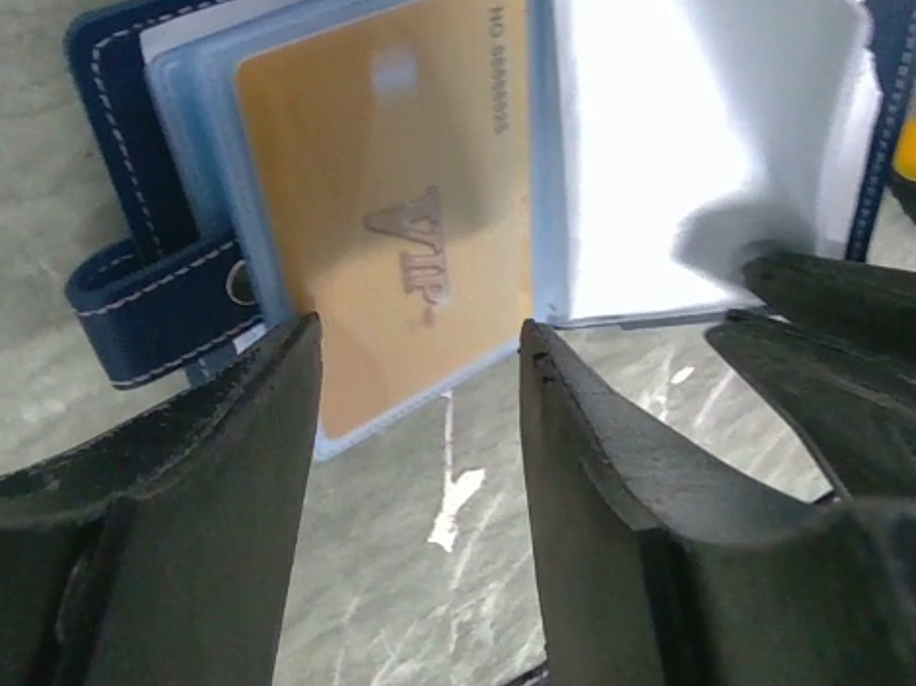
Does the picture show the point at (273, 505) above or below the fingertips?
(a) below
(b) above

(a) below

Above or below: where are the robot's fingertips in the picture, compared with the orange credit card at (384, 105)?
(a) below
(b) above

(a) below

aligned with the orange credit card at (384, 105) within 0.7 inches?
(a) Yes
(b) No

(b) No

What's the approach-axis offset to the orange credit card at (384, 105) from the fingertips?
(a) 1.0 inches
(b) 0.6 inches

(a) 1.0 inches

